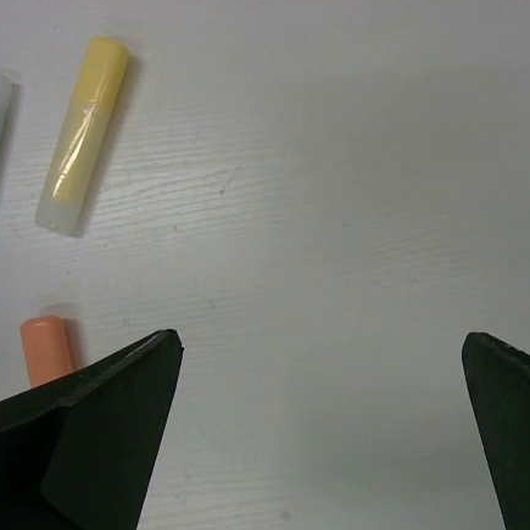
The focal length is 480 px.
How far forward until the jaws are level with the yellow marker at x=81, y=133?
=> approx. 16.0 cm
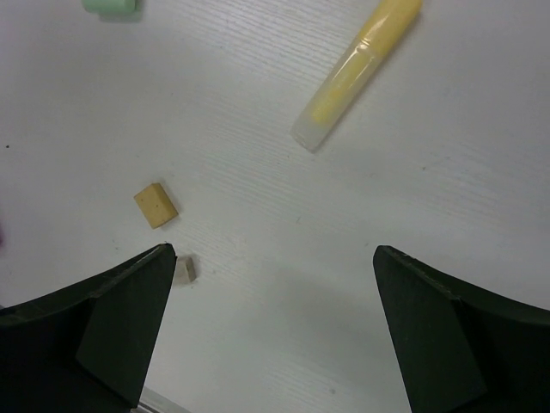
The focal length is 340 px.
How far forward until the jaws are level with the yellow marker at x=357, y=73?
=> approx. 13.2 cm
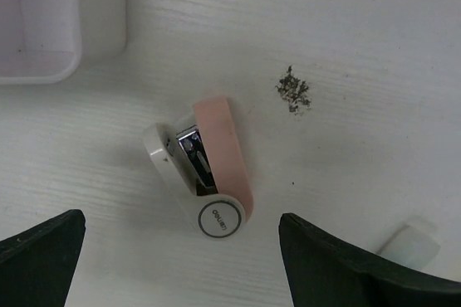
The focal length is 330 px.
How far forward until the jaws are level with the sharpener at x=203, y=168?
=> approx. 2.0 cm
